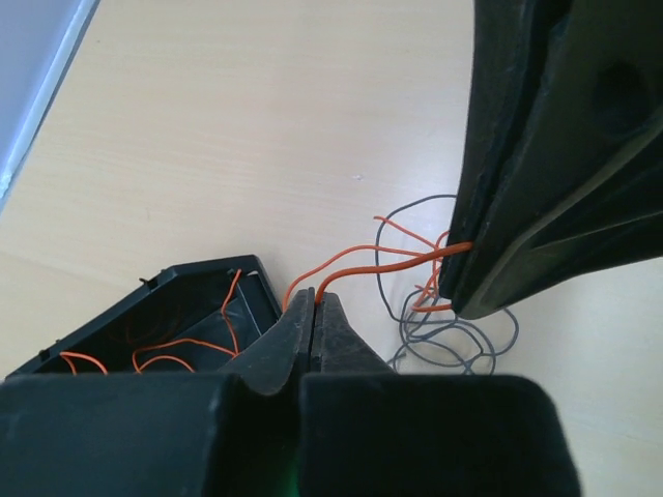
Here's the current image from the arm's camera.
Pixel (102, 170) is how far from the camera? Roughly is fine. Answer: 40cm
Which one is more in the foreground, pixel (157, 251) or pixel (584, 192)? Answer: pixel (584, 192)
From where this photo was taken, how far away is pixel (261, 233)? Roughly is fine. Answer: 34cm
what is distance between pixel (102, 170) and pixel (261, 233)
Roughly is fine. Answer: 19cm
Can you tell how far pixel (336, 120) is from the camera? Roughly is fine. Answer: 35cm
